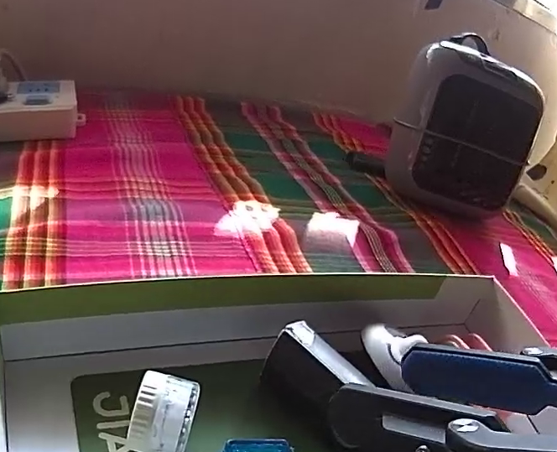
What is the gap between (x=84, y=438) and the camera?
155 millimetres

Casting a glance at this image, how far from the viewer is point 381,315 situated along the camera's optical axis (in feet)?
0.788

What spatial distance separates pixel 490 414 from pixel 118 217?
21.7 cm

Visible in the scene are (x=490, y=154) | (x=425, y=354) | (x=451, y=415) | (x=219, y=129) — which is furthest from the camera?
(x=219, y=129)

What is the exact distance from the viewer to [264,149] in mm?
423

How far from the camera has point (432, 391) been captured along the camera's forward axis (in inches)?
6.71

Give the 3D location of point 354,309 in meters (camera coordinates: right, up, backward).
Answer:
(0.035, -0.037, -0.232)

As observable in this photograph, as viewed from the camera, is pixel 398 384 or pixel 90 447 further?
pixel 398 384

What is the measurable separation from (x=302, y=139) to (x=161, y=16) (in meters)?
0.177

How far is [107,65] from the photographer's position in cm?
46.4

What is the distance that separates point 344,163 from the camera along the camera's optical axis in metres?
0.443

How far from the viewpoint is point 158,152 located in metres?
0.368

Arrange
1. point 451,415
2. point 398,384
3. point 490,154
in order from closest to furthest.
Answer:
point 451,415
point 398,384
point 490,154

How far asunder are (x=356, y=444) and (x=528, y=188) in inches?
18.49

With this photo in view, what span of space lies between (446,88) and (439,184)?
0.255ft

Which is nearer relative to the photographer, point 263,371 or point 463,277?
point 263,371

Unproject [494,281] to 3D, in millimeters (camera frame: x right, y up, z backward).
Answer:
(116, -23, -260)

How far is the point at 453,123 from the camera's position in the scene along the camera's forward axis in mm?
376

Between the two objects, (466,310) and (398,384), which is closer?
(398,384)

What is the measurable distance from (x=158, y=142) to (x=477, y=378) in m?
0.295

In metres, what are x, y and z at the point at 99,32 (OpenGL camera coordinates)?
(-0.156, 0.192, -0.446)

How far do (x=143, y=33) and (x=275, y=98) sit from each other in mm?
150

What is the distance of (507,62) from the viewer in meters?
0.575
